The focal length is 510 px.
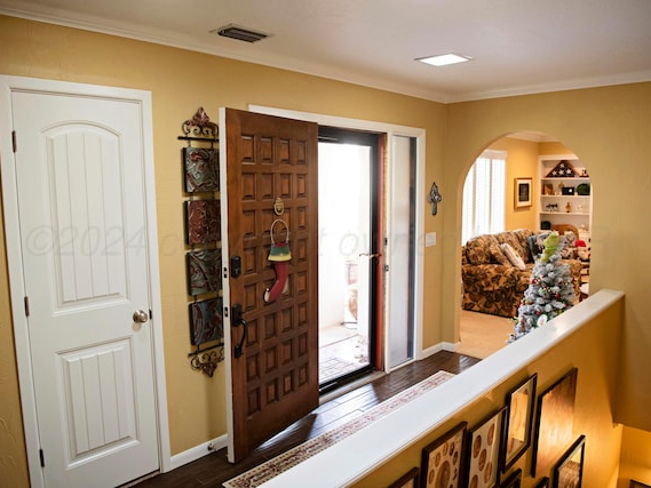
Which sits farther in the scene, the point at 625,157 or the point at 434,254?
the point at 434,254

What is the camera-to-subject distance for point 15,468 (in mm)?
2331

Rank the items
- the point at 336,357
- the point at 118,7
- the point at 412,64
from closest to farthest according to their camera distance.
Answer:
the point at 118,7
the point at 412,64
the point at 336,357

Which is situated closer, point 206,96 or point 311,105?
point 206,96

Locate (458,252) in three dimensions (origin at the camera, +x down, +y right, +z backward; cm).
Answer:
(8, 130, -500)

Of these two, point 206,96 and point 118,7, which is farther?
point 206,96

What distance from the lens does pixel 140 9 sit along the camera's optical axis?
230cm

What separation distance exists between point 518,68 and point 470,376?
8.15ft

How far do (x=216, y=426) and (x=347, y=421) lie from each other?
93 cm

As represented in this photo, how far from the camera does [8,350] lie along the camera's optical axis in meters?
2.29

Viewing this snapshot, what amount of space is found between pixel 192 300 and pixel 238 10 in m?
1.59

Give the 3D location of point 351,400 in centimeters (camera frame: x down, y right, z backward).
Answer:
(120, 20, -388)

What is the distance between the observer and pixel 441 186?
4.88 metres

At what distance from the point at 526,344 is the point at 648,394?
7.31ft

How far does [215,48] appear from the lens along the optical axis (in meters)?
2.90

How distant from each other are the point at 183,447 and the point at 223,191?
154cm

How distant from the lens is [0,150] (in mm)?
2189

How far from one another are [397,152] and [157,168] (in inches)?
90.7

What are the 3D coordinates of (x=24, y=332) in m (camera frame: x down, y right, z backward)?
(0.41, -1.39, -2.32)

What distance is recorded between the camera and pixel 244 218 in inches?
115

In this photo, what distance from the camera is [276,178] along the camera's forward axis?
3116 millimetres

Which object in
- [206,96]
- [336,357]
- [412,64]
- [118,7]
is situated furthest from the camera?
[336,357]

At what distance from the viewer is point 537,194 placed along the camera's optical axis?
925cm
